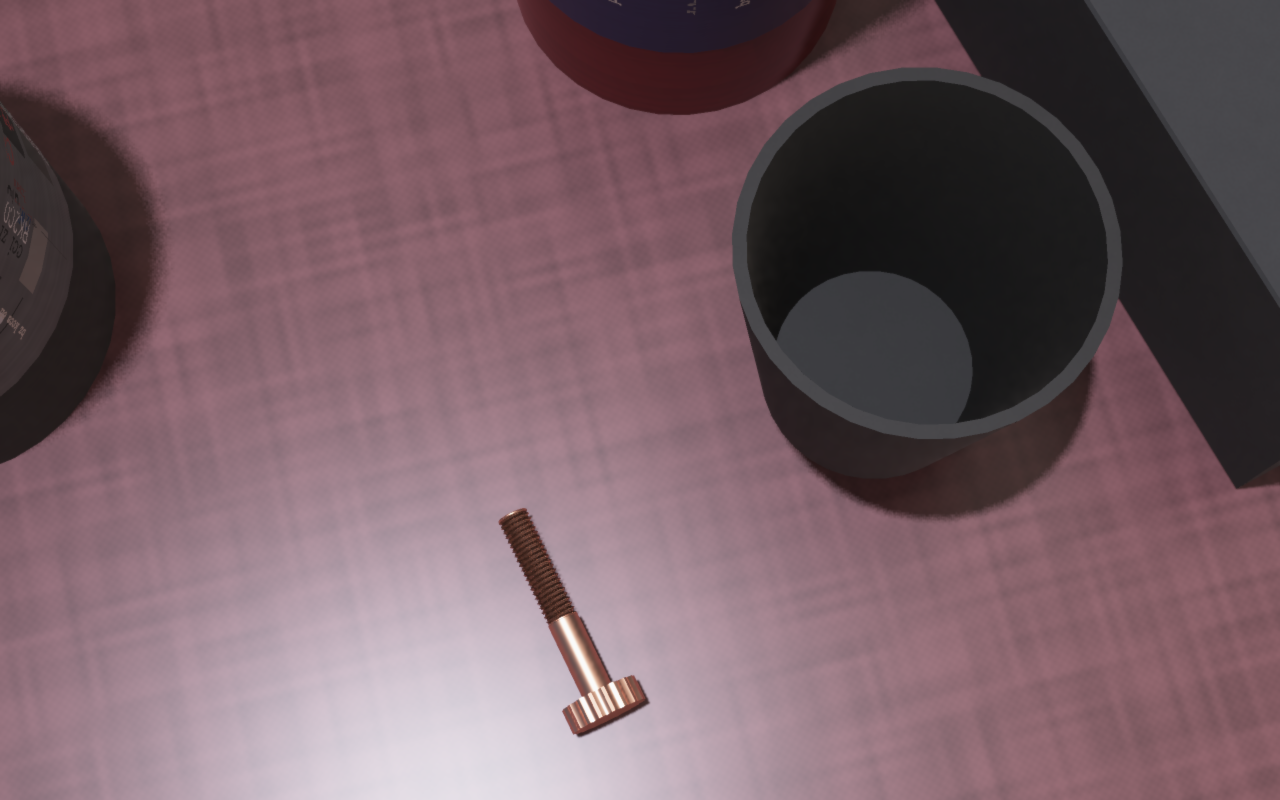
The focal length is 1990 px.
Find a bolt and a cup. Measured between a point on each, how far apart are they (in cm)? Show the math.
Bolt: at (568, 632), depth ~ 47.3 cm
Cup: at (920, 267), depth ~ 49.7 cm
Difference across the image ~ 12.4 cm
Depth difference = 49.7 - 47.3 = 2.4 cm
Distance = sqrt(difference across the image**2 + depth difference**2) = sqrt(12.4**2 + 2.4**2) = 12.6 cm
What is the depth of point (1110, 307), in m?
0.405
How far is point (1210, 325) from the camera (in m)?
0.462
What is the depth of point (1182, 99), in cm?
43.4
